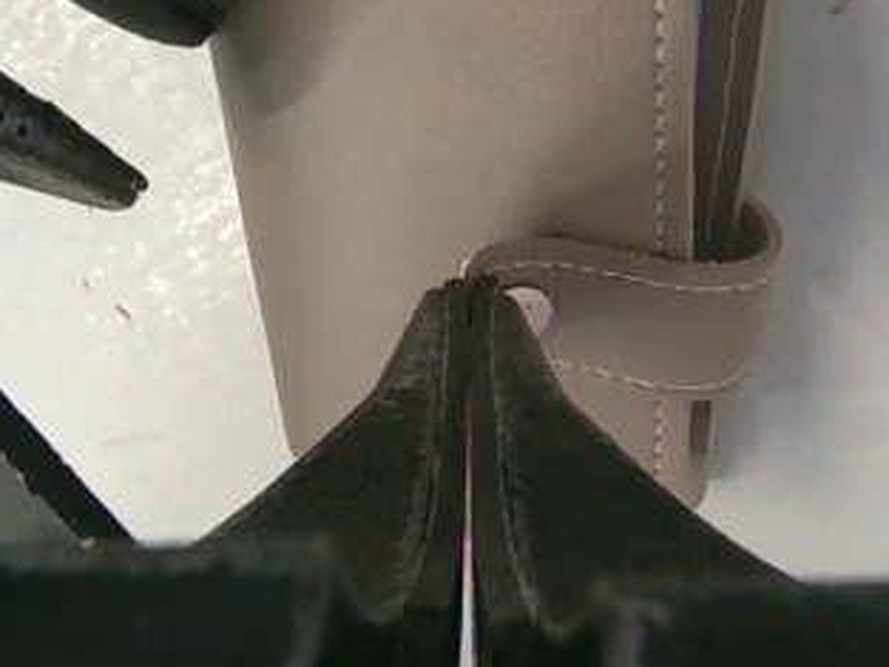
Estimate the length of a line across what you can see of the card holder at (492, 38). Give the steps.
Physical span: about 7.0 cm
Edge pixels: (227, 130), (746, 194)
Span in the image = sqrt((746 - 227)^2 + (194 - 130)^2) = 523 px
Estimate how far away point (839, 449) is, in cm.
18.5
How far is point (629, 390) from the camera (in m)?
0.16
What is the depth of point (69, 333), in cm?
25.0
